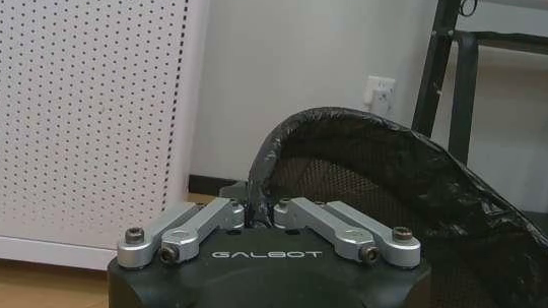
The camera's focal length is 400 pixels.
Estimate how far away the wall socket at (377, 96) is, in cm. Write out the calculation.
Actual size ≈ 8.3 cm
Edges: (363, 94), (392, 98)
Size in the image = √((392 - 363)² + (98 - 94)²) = 29 px
Distance from the camera = focal length × actual size / size in the image = 400 × 8.3 / 29 = 114.5 cm
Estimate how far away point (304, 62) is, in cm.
118.5
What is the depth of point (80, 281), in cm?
76.7
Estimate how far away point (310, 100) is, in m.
1.201
